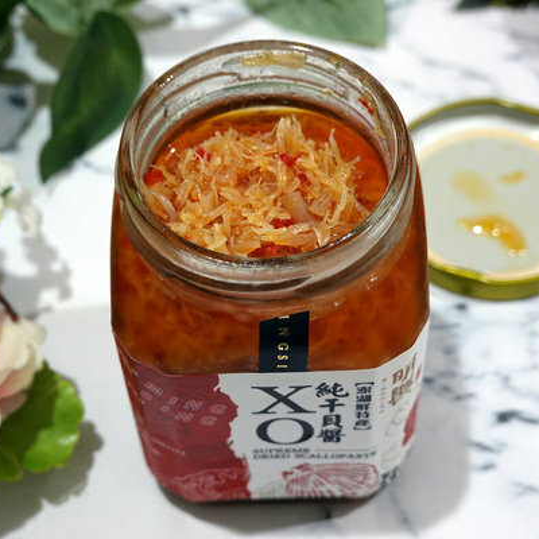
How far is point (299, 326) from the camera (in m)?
0.302
